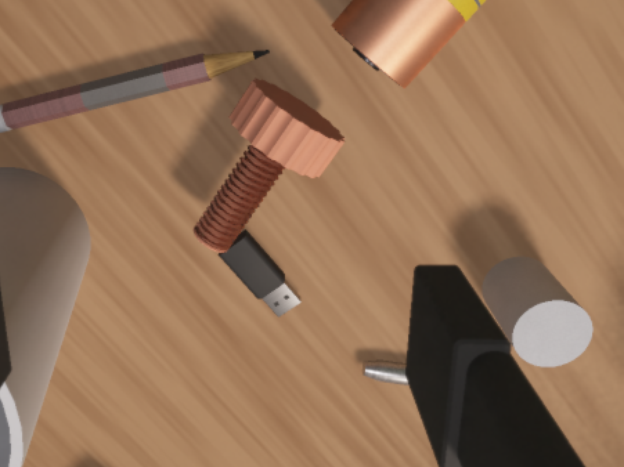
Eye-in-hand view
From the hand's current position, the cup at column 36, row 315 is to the left.
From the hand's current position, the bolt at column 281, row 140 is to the right.
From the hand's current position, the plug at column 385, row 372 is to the right.
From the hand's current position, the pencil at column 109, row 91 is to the left.
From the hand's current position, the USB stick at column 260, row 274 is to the right.
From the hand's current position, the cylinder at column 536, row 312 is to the right.
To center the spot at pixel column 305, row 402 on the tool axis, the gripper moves 1.3 inches right and 4.8 inches down.
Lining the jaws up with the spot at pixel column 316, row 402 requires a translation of 1.5 inches right and 4.8 inches down.
